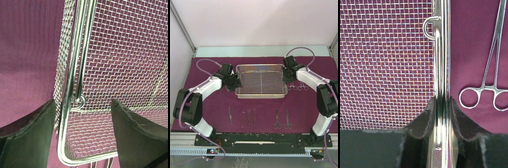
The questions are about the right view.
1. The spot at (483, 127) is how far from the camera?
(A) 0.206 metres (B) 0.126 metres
A
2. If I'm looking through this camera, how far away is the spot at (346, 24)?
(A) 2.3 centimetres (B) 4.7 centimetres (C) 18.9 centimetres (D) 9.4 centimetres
C
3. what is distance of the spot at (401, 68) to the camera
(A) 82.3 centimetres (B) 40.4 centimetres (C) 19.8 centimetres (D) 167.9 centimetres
C
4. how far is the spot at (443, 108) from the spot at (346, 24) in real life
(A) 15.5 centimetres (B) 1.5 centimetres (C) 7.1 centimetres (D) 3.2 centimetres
A
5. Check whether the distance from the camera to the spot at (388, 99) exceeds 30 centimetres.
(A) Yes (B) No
B
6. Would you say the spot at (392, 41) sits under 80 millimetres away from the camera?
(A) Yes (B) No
B
